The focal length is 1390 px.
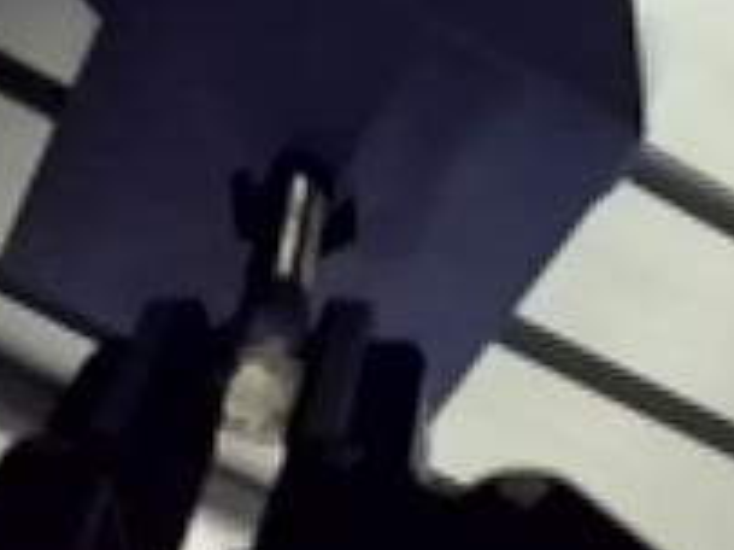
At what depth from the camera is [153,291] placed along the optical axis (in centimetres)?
21.6

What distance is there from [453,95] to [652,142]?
8.9cm

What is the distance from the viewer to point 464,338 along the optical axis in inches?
8.40

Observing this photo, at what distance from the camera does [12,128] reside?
0.941 ft

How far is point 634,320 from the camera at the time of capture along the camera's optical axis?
0.29 metres

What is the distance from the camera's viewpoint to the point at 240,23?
0.19 meters

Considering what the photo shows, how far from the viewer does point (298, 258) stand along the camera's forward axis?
191 mm

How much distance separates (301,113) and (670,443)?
0.507 feet

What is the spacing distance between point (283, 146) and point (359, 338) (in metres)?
0.04

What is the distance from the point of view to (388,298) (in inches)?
8.31

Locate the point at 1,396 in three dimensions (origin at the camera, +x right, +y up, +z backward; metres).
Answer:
(-0.088, -0.029, -0.325)

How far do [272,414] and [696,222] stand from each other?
0.424 ft

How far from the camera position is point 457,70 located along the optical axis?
0.19m

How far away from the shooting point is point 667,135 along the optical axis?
267mm

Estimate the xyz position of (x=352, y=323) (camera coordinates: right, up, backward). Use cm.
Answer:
(-0.2, -0.6, -16.9)

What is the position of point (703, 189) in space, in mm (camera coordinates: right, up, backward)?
(69, 17, -281)
